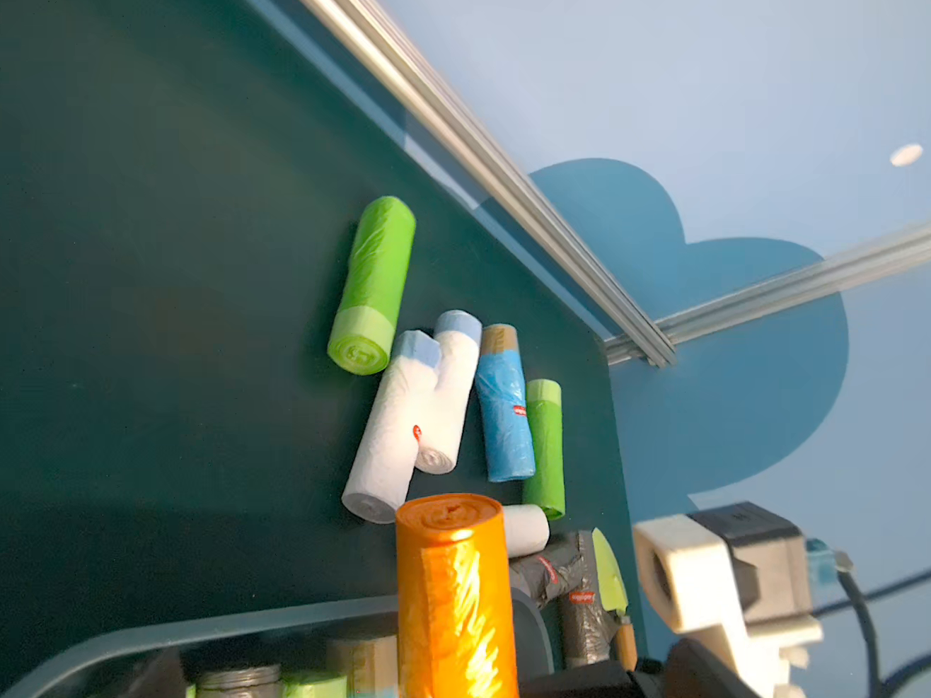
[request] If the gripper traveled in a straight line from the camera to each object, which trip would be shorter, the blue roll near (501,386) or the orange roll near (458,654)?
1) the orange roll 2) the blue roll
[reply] 1
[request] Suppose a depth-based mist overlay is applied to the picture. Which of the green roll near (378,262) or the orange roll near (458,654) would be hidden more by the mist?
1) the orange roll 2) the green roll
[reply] 2
